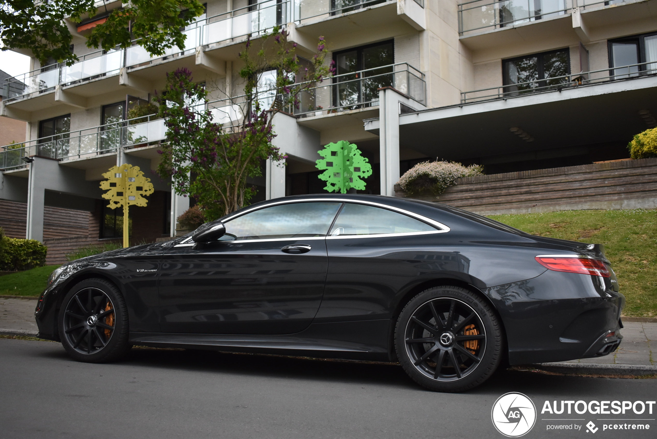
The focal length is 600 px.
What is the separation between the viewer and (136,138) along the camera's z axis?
72.1ft

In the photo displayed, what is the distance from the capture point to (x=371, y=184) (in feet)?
70.7

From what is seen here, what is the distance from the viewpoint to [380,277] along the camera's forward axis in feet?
14.5

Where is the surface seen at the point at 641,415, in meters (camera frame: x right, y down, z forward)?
(1.91, 1.19, 3.66)

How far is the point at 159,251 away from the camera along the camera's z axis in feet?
17.3

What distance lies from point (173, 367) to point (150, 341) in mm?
378

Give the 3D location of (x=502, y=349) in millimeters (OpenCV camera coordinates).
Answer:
(1191, 891, 4109)

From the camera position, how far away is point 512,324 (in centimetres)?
403

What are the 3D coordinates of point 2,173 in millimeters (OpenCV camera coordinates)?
(-14178, -2022, 26219)

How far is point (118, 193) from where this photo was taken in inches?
733

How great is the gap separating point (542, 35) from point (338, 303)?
17149 millimetres

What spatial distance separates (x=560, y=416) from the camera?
3.68 meters

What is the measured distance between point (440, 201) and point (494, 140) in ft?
15.4

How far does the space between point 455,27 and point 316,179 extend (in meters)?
7.34

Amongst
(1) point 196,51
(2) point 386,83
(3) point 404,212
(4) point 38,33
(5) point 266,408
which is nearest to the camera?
(5) point 266,408

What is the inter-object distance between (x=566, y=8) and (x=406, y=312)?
659 inches

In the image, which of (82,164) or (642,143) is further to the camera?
(82,164)

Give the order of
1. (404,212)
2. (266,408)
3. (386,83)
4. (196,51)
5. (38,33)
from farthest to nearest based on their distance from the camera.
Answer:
(196,51) → (386,83) → (38,33) → (404,212) → (266,408)

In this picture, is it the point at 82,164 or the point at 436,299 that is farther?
the point at 82,164

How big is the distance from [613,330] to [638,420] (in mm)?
664

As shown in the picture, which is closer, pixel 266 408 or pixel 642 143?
pixel 266 408

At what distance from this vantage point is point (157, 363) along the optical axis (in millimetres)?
5543

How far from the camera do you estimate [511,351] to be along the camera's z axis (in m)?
4.03
